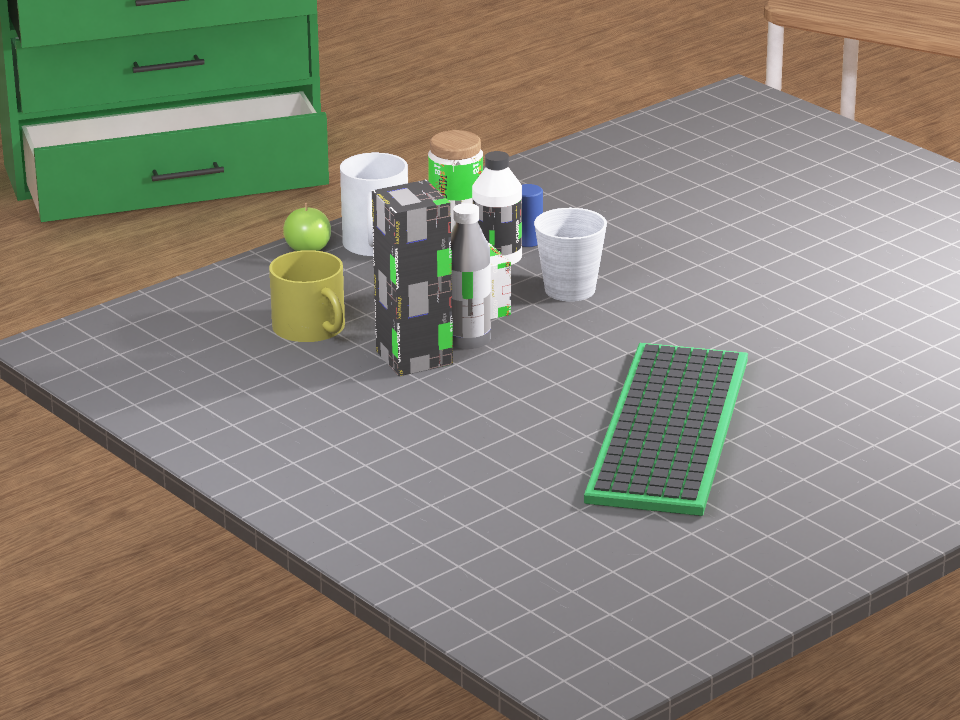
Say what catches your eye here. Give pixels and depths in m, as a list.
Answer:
- keyboard (667,430): 3.178 m
- bottle (470,280): 3.346 m

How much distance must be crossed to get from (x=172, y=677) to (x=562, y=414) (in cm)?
97.8

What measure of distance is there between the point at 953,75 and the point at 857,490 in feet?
9.646

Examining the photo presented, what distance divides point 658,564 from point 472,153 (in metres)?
0.830

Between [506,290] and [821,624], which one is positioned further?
[506,290]

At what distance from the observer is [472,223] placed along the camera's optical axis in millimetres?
3327

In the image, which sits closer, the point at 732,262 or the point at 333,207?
the point at 732,262

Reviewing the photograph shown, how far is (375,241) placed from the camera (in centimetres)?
330.8

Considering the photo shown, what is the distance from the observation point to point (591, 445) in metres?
3.184

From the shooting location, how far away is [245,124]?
5286 millimetres

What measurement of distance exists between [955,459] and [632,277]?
0.568 meters

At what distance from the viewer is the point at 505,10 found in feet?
20.442

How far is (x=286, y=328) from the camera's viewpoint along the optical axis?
11.182 feet

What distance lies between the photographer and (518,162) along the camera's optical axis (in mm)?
3866

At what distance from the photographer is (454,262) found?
3.340 meters

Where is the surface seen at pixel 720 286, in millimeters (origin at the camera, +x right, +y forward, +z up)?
(299, 3530, 91)

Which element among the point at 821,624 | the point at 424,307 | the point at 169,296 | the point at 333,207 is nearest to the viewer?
the point at 821,624

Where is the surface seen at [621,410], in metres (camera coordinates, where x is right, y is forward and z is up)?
(0.161, 3.226, -0.057)
